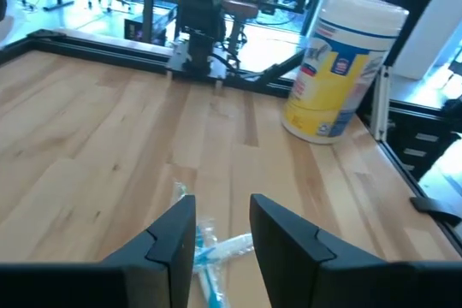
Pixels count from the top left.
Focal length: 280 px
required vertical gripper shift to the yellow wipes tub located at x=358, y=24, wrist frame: up 95 mm
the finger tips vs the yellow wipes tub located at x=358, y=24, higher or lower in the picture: lower
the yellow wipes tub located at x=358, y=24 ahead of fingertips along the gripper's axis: 296 mm
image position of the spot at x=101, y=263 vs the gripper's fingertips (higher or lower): lower
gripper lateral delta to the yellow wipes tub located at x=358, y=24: right 194 mm
